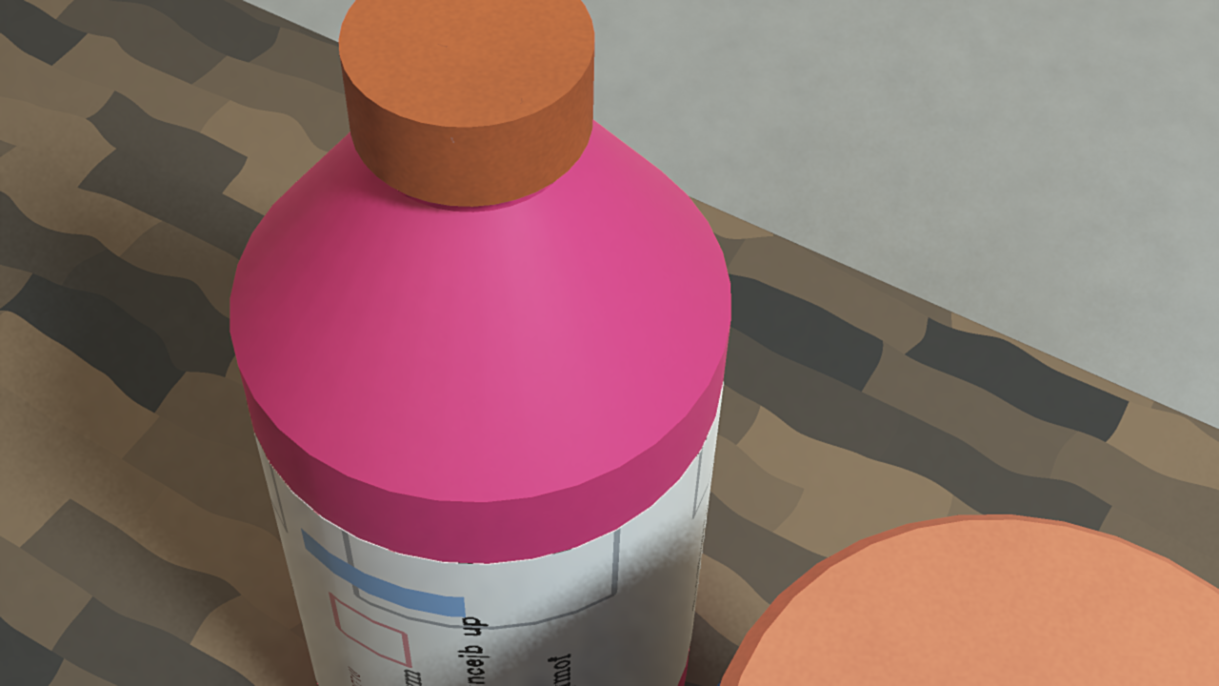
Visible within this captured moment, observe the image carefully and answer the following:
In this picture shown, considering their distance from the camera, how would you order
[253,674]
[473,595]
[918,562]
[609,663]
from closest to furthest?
[918,562]
[473,595]
[609,663]
[253,674]

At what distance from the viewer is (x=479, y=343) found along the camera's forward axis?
20.6 cm

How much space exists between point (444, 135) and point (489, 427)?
4.0cm

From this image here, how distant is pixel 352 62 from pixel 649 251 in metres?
0.047

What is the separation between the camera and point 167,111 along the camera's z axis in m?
0.404

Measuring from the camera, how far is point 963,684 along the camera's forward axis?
0.182 meters

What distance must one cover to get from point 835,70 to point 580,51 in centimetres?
157.6

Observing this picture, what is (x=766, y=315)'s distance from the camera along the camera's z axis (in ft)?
1.211

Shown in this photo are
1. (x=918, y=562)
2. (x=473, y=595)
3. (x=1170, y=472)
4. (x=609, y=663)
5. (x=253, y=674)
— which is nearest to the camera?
(x=918, y=562)

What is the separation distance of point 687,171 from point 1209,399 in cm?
52.7

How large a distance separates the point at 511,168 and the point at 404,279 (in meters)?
0.022

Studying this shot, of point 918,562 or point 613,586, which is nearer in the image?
point 918,562

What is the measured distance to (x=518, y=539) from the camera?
0.221 meters

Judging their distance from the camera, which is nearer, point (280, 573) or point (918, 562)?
point (918, 562)

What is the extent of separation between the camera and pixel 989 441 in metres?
0.350

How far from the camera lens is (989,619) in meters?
0.187

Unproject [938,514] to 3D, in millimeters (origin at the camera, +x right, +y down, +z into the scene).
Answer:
(66, 35, 338)

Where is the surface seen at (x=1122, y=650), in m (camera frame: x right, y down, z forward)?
(0.057, 0.034, 0.185)

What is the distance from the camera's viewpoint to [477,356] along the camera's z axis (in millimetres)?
207

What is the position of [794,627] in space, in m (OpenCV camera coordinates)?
(0.021, 0.032, 0.186)

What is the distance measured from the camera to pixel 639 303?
21.5 cm

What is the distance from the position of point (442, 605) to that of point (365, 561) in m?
0.013

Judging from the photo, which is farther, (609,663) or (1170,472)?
(1170,472)
